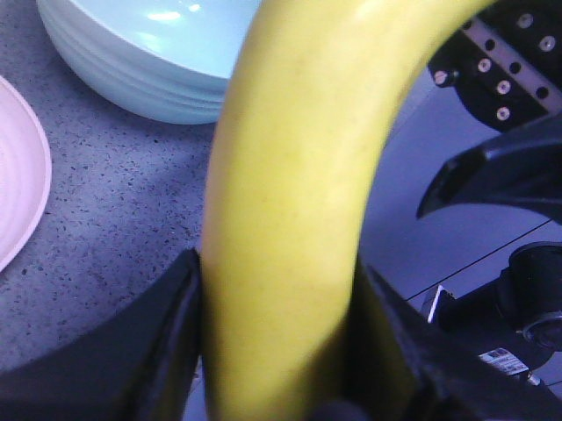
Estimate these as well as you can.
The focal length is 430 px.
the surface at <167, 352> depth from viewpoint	3 in
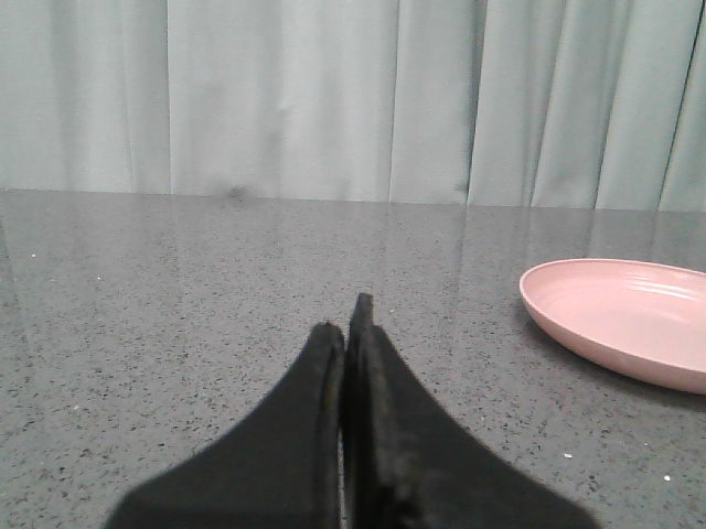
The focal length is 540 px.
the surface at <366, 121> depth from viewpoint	30 in
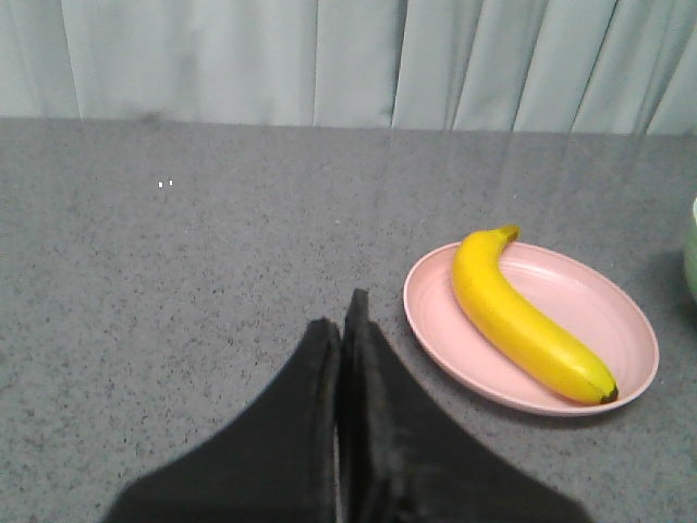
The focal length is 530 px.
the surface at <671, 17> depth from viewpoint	30 in
